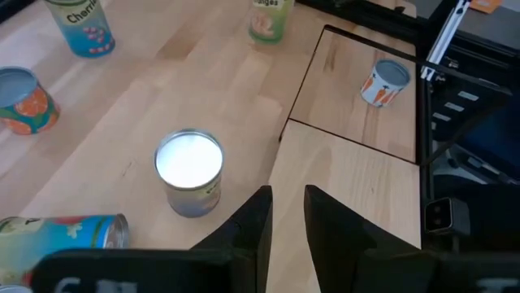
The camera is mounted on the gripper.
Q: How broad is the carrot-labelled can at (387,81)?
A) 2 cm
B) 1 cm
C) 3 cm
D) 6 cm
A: D)
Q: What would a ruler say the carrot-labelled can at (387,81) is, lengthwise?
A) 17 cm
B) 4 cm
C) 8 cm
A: C)
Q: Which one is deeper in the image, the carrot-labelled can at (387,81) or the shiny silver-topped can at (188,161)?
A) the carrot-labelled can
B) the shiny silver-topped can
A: A)
